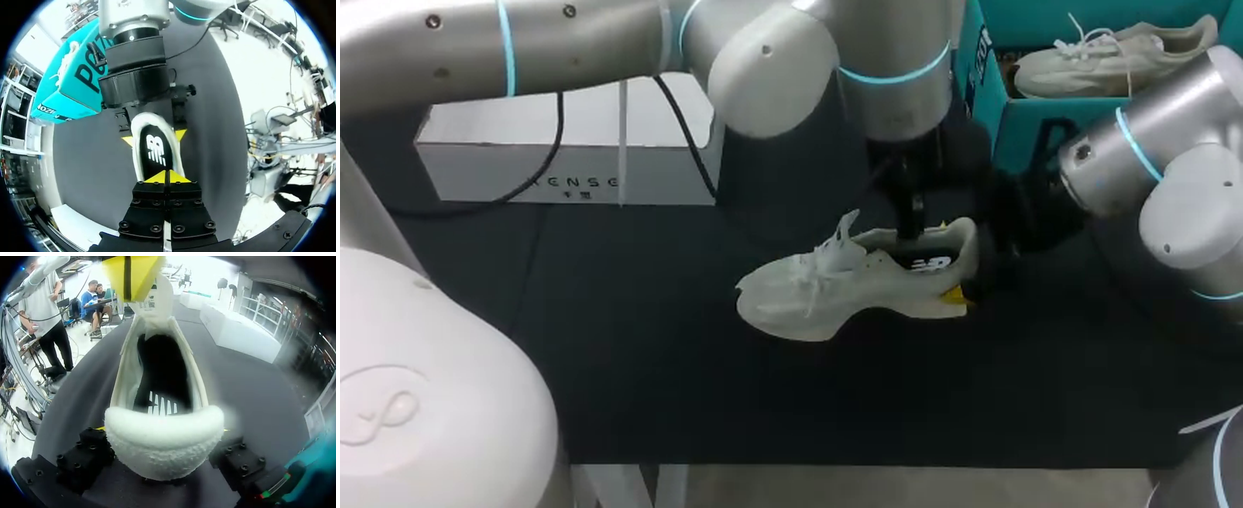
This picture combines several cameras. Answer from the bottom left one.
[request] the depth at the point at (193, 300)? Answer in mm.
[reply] Approximately 785 mm
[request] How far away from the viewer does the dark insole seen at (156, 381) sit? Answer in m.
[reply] Approximately 0.137 m
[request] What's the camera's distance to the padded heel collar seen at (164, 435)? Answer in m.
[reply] Approximately 0.043 m
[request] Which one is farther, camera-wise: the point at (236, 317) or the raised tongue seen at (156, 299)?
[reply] The point at (236, 317)
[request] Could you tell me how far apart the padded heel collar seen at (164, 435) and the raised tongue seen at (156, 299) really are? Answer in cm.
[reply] Approximately 14.6 cm
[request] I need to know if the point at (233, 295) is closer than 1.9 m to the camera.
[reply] No
